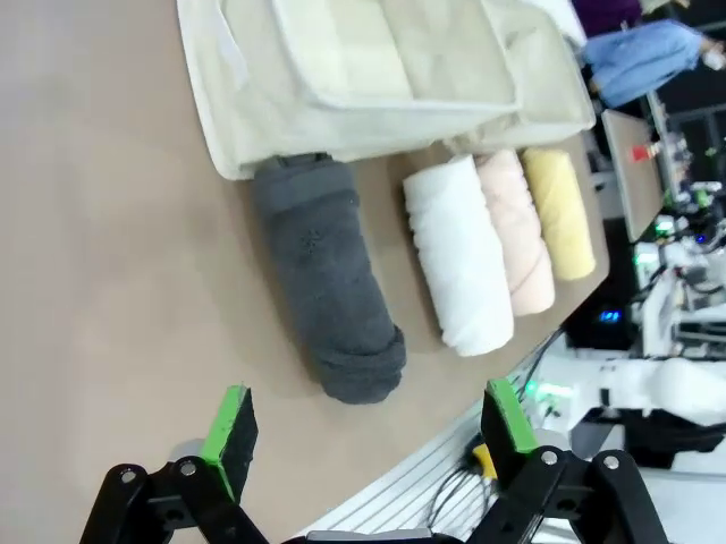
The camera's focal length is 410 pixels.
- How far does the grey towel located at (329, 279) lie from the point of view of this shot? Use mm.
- About 297 millimetres.
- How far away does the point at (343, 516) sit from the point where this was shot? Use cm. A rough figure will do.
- Looks like 53 centimetres.
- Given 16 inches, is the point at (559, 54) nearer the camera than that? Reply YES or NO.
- NO
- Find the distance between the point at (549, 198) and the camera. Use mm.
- The camera is 598 millimetres from the point at (549, 198).
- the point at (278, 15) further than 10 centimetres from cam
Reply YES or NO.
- YES
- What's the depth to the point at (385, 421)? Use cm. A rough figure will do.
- That's 40 centimetres.
